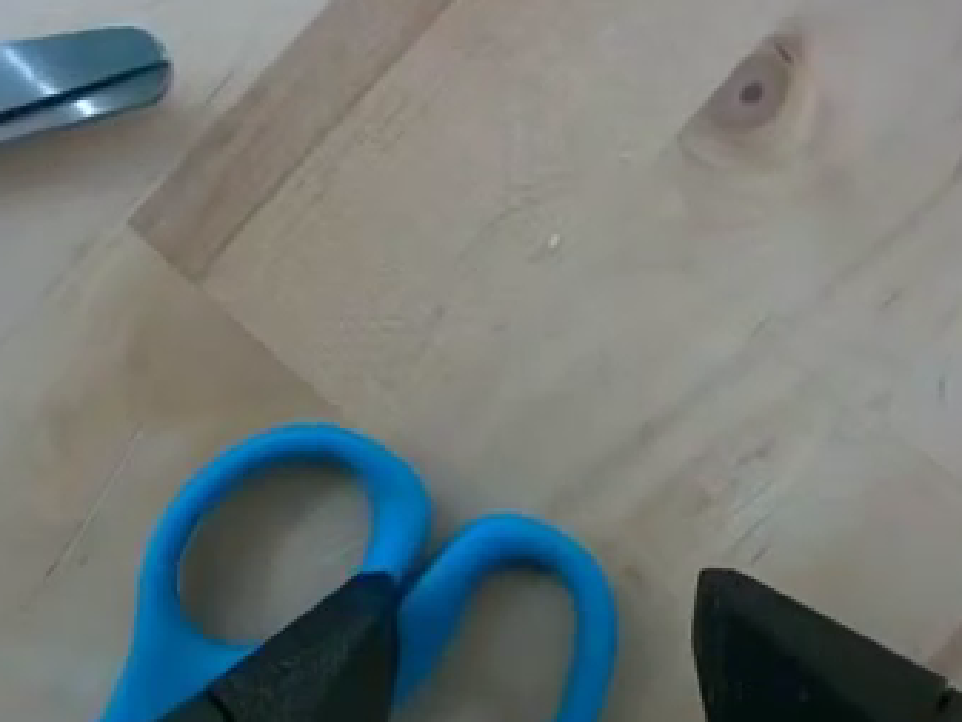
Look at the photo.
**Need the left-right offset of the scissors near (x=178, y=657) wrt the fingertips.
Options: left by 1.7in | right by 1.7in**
left by 1.7in

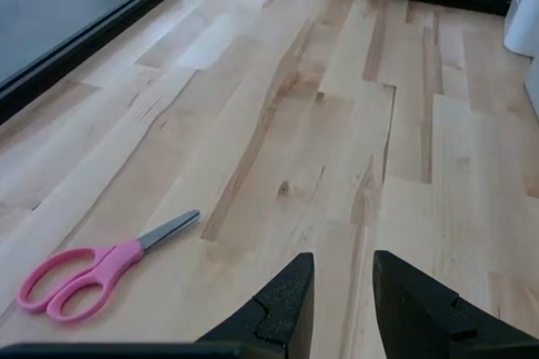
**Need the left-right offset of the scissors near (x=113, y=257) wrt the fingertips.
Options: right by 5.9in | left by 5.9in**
left by 5.9in

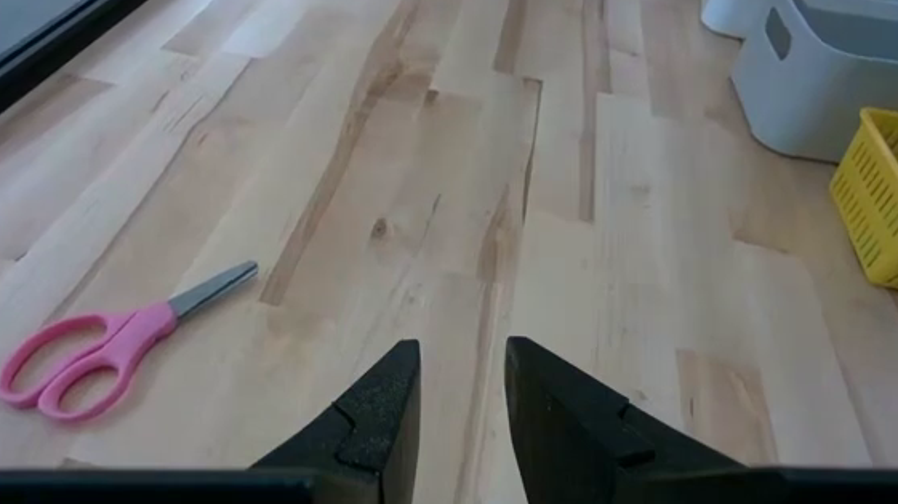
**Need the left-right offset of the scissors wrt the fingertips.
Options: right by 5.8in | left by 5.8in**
left by 5.8in

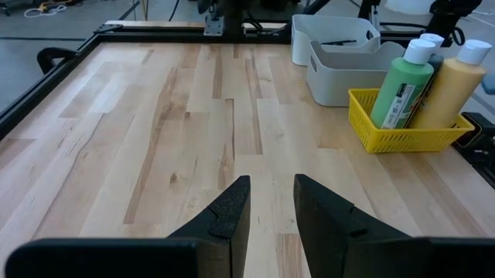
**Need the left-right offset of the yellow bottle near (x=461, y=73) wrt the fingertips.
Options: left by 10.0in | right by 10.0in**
right by 10.0in

